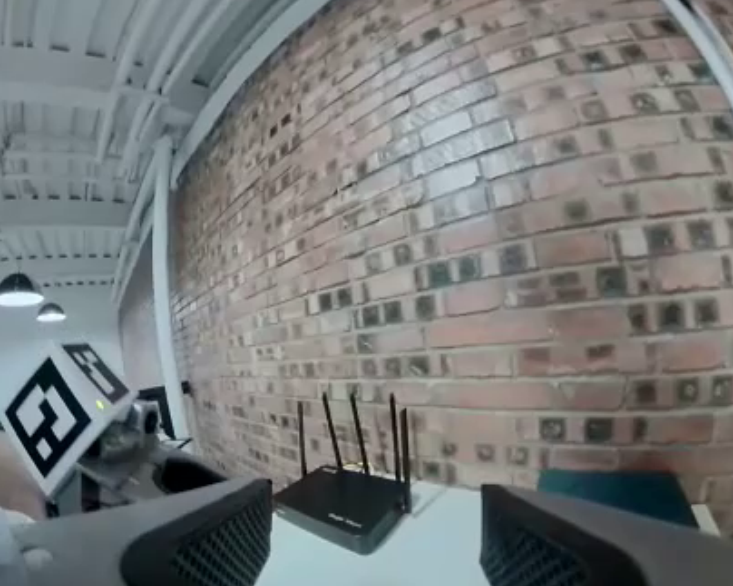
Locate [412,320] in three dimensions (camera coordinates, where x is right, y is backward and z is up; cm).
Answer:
(9.6, -56.1, -5.5)

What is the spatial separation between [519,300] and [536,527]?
0.448 meters

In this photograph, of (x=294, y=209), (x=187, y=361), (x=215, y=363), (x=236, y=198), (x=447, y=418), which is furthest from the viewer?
(x=187, y=361)

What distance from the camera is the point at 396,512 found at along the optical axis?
380 millimetres

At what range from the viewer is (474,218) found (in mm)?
493

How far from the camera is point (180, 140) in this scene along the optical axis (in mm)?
1642

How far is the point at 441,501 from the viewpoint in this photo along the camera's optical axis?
424mm

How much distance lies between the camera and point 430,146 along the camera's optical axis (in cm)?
55.6

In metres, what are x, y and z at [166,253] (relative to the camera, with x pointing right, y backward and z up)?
(-1.105, -1.364, 0.256)

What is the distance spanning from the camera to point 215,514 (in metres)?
0.052

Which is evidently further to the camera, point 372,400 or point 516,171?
point 372,400

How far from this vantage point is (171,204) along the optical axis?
5.548ft

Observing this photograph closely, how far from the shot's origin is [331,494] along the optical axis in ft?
1.441

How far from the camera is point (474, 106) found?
1.636ft

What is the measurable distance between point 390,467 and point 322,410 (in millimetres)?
253

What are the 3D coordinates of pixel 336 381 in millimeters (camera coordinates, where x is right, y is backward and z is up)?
(-80, -687, -230)

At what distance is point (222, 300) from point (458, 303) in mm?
1007

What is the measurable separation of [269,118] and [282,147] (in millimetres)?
201

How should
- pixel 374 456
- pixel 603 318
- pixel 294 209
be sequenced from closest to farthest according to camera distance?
pixel 603 318
pixel 374 456
pixel 294 209

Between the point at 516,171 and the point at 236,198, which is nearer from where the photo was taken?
the point at 516,171

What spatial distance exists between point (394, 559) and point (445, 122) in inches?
31.64

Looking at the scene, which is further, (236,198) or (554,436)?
(236,198)

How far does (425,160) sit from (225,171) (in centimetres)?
99.8
